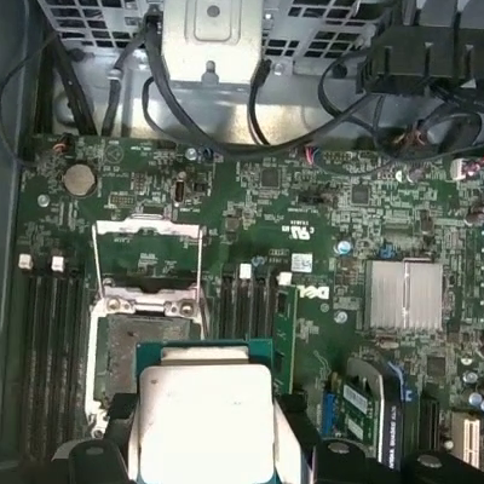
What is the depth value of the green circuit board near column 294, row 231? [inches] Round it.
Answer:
The camera is separated from the green circuit board near column 294, row 231 by 12in.
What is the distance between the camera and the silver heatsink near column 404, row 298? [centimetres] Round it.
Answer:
In camera coordinates, the silver heatsink near column 404, row 298 has a depth of 29cm.
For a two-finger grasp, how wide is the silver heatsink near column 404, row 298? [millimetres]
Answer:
The span of the silver heatsink near column 404, row 298 from edge to edge is 46mm.
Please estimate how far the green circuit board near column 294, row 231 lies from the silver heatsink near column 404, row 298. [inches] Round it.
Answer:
The green circuit board near column 294, row 231 and the silver heatsink near column 404, row 298 are 3in apart.
